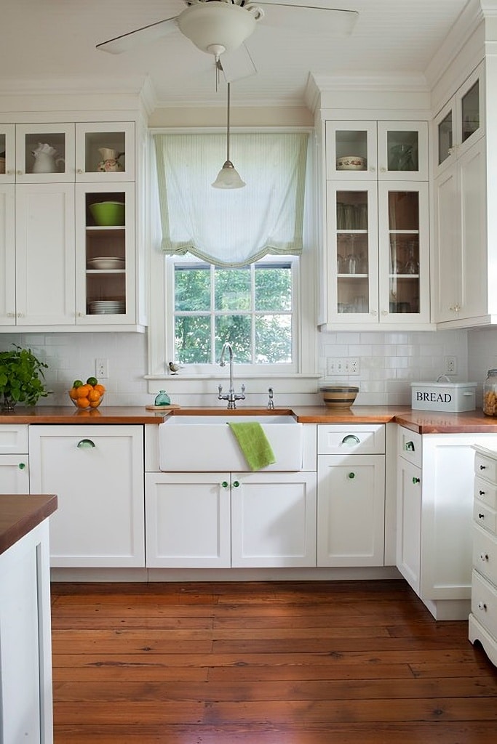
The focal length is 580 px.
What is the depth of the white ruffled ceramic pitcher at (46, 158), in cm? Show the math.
Edges: (33, 160), (64, 160)
True size ≈ 17.2 cm
Apparent size = 64 - 33 = 31 px
Depth = focal length * true size / apparent size = 580 * 17.2 / 31 = 321.8 cm
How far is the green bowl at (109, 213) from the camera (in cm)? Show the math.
Edges: (90, 213), (124, 213)
True size ≈ 19.3 cm
Apparent size = 124 - 90 = 34 px
Depth = focal length * true size / apparent size = 580 * 19.3 / 34 = 329.2 cm
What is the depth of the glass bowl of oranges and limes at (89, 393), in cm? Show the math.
Edges: (68, 393), (105, 393)
True size ≈ 20.3 cm
Apparent size = 105 - 68 = 37 px
Depth = focal length * true size / apparent size = 580 * 20.3 / 37 = 318.2 cm
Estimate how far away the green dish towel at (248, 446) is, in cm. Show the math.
Edges: (239, 422), (262, 470)
True size ≈ 26.1 cm
Apparent size = sqrt((262 - 239)^2 + (470 - 422)^2) = 53 px
Depth = focal length * true size / apparent size = 580 * 26.1 / 53 = 285.6 cm
